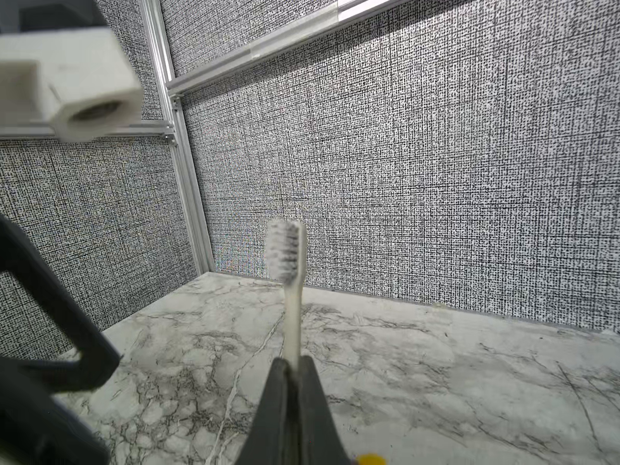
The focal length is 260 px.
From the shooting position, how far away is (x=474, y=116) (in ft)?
1.278

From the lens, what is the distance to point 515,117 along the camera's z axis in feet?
1.212

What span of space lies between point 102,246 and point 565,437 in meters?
0.760

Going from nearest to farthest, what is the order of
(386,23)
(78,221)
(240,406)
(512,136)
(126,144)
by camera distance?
(240,406), (512,136), (386,23), (78,221), (126,144)

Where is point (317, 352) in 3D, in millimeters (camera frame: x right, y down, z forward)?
(10, 166, 394)

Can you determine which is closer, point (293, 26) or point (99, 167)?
point (293, 26)

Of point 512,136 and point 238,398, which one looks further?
point 512,136

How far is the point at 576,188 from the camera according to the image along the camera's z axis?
14.16 inches

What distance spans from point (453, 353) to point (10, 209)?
2.457ft

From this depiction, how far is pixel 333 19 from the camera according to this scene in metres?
0.408

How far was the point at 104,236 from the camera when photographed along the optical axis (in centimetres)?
54.6

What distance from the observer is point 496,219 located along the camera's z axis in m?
0.407

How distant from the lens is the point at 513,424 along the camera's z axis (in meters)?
0.271

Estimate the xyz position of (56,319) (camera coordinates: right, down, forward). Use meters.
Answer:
(-0.114, 0.036, 0.109)

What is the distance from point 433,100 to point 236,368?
1.568 ft

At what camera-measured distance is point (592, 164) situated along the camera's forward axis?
1.139ft

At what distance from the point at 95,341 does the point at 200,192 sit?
64.8 cm

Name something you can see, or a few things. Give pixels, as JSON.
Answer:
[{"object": "toothbrush", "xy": [292, 298]}]
